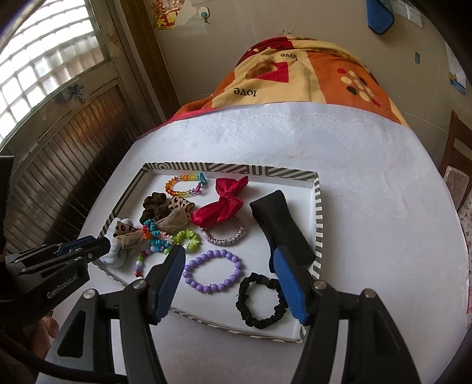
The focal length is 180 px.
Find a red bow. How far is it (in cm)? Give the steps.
Location: (221, 204)
Edges: (204, 228), (238, 179)
Span in the image = sqrt((238 - 204)^2 + (228 - 179)^2) = 60 px
Actual span: about 8.8 cm
Distance from the camera = focal length * actual span / span in the image = 180 * 8.8 / 60 = 26.4 cm
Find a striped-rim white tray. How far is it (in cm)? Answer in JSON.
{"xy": [318, 213], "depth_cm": 21.4}
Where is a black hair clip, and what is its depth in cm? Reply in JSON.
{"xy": [280, 224], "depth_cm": 21.2}
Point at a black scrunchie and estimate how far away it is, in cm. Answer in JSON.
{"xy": [261, 301], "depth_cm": 18.7}
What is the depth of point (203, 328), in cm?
17.9
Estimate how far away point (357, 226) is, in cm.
21.5
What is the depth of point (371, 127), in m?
0.263
